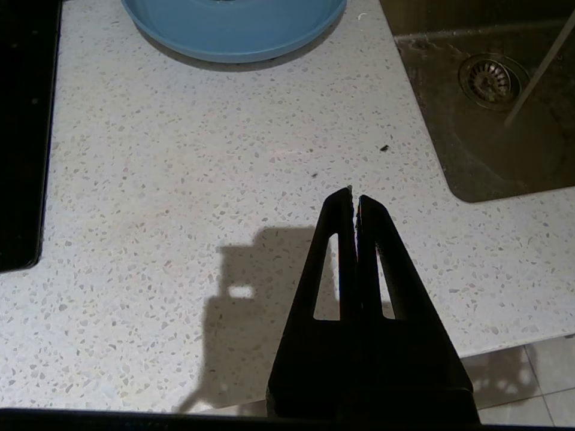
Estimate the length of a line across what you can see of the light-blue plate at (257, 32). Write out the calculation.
Physical span ≈ 13.7 cm
Opposite edges: (142, 32), (324, 32)
Span in pixels = 324 - 142 = 182 px
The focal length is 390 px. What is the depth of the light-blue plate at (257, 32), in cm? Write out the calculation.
Depth = focal length * physical span / span in pixels = 390 * 13.7 / 182 = 29.4 cm
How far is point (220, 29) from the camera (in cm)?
32.5
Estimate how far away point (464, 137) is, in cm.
30.3
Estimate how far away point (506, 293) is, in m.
0.248
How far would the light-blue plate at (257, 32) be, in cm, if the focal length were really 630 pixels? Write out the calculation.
Depth = focal length * physical span / span in pixels = 630 * 13.7 / 182 = 47.4 cm
